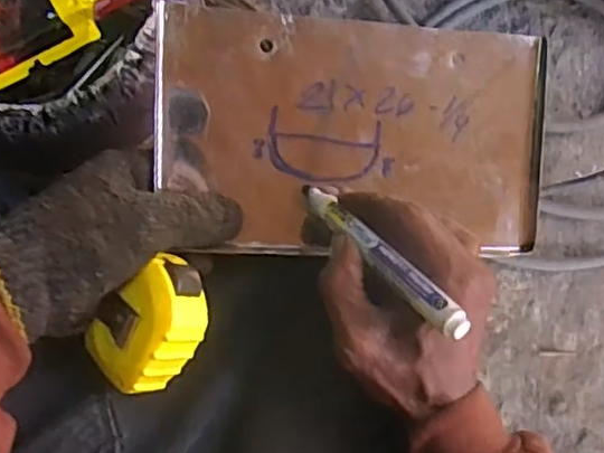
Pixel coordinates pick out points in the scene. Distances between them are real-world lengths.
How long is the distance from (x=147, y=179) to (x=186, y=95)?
5.1cm

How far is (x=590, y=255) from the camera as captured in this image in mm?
668

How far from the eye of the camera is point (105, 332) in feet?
1.20

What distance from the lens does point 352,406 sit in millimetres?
375

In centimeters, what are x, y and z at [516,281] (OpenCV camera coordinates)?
(21.7, 5.5, 66.4)

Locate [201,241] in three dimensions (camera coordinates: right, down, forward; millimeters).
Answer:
(-54, 8, 369)

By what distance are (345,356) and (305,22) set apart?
192 mm

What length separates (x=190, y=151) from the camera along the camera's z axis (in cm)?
38.3

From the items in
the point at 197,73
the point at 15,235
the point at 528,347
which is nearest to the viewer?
the point at 15,235

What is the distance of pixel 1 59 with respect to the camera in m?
0.40

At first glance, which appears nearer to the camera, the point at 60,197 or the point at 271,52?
the point at 60,197

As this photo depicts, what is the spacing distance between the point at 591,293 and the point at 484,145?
32.7cm

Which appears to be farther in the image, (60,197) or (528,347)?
(528,347)

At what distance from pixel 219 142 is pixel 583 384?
18.41 inches

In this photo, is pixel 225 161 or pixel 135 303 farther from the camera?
pixel 225 161

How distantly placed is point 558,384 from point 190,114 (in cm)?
47.2

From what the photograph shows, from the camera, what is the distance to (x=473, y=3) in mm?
712

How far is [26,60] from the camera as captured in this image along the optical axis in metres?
0.41

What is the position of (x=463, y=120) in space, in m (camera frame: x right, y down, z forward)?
(0.102, -0.067, 0.414)

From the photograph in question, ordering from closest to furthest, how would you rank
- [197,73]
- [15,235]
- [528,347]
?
[15,235] < [197,73] < [528,347]

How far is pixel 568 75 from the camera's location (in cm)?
69.8

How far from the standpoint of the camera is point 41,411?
36.0 cm

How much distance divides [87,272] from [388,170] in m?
0.18
